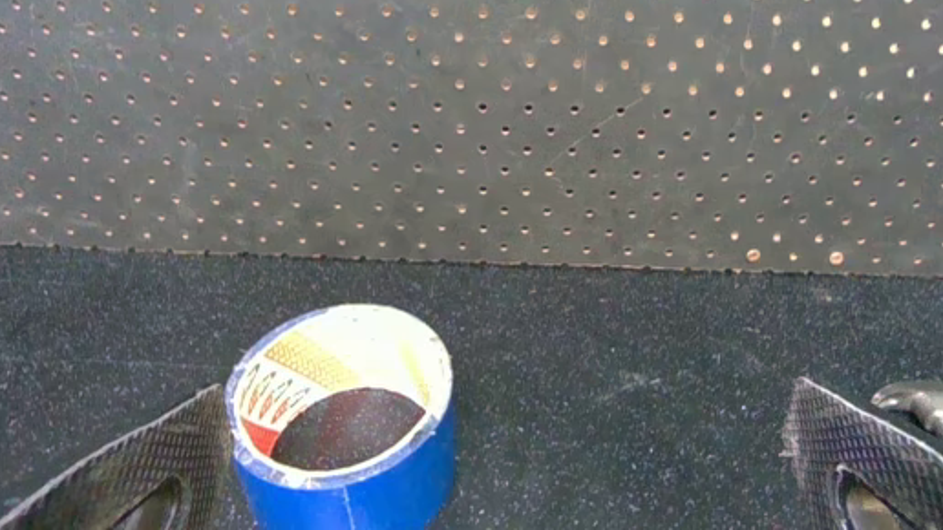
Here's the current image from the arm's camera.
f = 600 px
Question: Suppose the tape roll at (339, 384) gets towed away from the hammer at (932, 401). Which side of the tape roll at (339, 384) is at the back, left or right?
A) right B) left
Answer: A)

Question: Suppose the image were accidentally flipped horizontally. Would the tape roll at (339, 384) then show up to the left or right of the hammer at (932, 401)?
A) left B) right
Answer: B)

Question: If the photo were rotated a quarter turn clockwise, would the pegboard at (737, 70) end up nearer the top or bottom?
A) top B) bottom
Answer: B)

